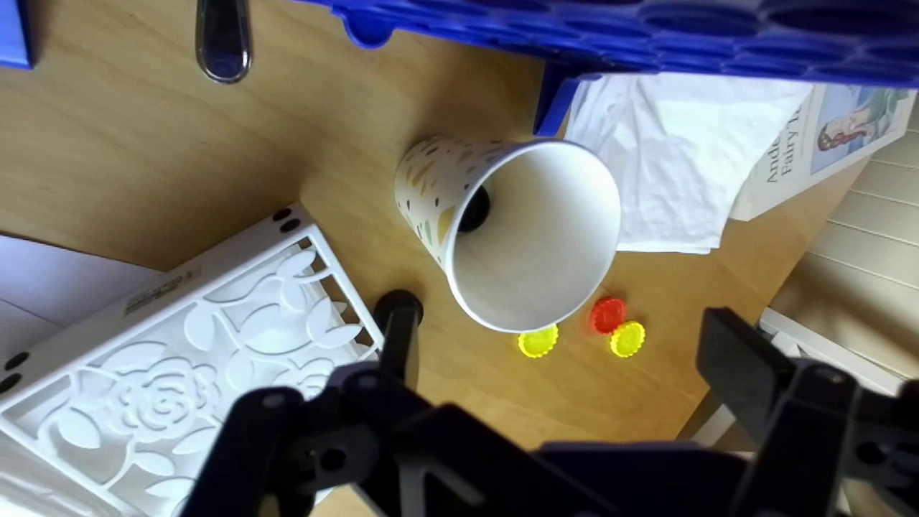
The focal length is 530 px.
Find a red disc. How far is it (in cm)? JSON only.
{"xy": [607, 313], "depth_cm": 42.4}
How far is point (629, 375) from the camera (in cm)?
47.6
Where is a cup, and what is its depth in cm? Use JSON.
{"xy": [508, 205], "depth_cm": 30.9}
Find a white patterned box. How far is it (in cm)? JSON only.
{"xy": [116, 403], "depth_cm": 24.7}
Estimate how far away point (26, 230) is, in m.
0.242
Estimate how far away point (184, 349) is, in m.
0.255
